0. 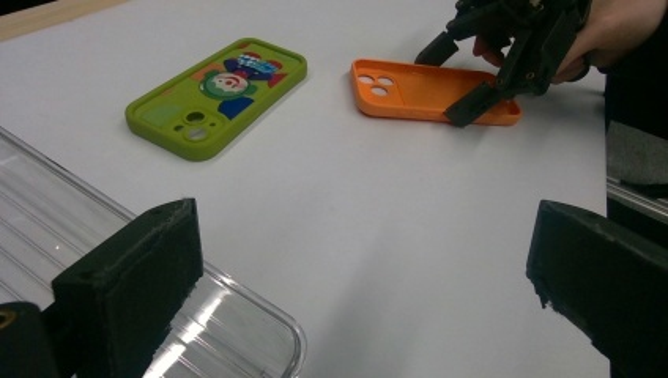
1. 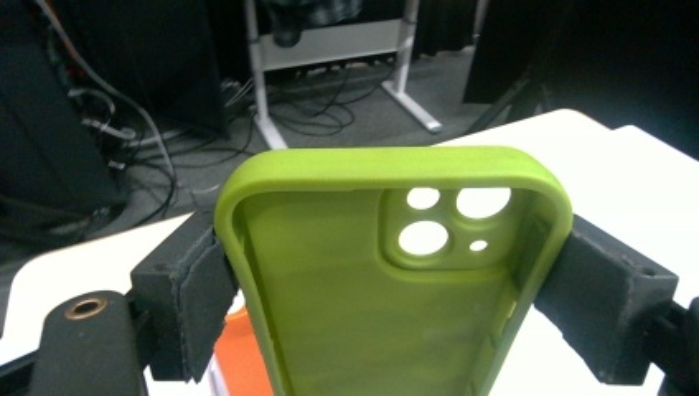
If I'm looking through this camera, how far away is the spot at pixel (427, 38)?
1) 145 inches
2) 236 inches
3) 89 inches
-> 3) 89 inches
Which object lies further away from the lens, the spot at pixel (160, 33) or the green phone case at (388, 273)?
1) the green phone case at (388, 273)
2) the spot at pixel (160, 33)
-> 2) the spot at pixel (160, 33)
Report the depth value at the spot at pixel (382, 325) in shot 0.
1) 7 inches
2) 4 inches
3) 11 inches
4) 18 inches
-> 1) 7 inches
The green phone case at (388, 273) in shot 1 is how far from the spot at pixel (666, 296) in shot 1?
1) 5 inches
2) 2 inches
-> 2) 2 inches
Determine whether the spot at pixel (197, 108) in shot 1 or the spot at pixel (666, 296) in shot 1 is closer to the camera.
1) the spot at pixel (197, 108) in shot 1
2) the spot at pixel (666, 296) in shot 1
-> 2) the spot at pixel (666, 296) in shot 1
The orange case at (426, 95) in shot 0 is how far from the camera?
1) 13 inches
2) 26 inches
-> 1) 13 inches
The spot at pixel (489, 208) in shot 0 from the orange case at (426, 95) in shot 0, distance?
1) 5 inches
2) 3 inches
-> 1) 5 inches
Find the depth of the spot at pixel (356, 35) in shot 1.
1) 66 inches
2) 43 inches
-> 1) 66 inches
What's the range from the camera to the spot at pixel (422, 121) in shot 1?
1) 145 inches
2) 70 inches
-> 2) 70 inches
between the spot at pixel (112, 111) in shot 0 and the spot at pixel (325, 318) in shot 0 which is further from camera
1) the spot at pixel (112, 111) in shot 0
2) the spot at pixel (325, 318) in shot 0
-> 1) the spot at pixel (112, 111) in shot 0
